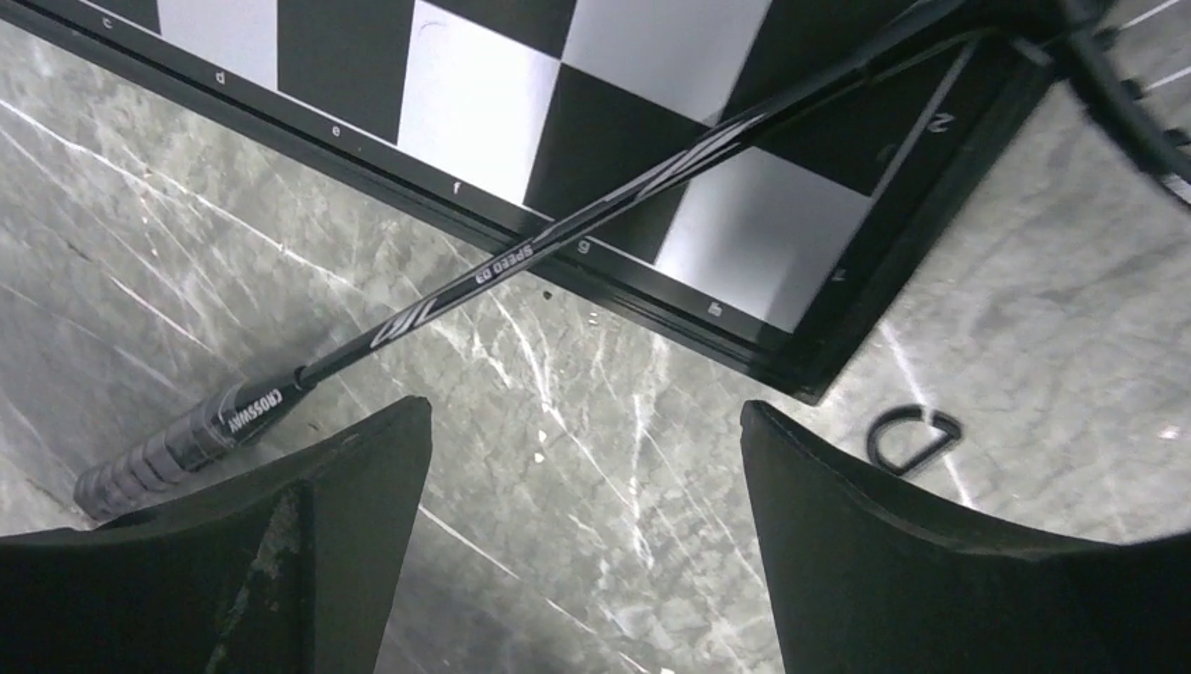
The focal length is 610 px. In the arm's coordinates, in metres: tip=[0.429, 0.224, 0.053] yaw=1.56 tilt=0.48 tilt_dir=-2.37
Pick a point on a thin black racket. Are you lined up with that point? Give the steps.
Thin black racket: pixel (562, 233)
Spot straight below the gripper: (635, 331)
Gap right in the picture ≈ -0.013 m
Gap up in the picture ≈ 0.037 m
Picture right, in the arm's axes = (cos(yaw), sin(yaw)) = (cos(1.56), sin(1.56)) = (0.011, 1.000)
Picture up, in the arm's axes = (-sin(yaw), cos(yaw)) = (-1.000, 0.011)
Move = gap right × picture right + gap up × picture up = -0.013 × (0.011, 1.000) + 0.037 × (-1.000, 0.011) = (-0.037, -0.013) m
New position = tip + move = (0.429, 0.224) + (-0.037, -0.013) = (0.392, 0.211) m
Length of the move = √((-0.037)² + (-0.013)²) = 0.039 m
Lined up (within 0.02 m)? 0.039 ≥ 0.02, so no
